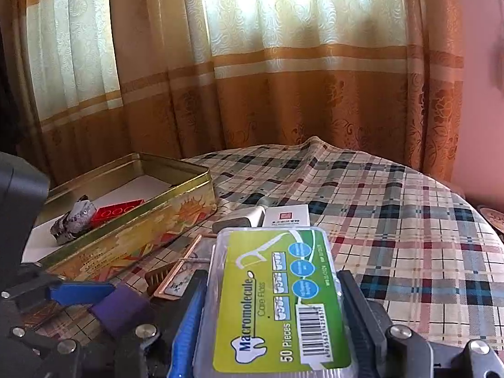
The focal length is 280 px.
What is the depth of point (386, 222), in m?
0.256
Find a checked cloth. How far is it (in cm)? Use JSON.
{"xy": [417, 248], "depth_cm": 21.2}
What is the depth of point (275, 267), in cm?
10.7
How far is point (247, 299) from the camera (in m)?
0.095
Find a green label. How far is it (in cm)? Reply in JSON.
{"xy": [279, 321], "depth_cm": 8.7}
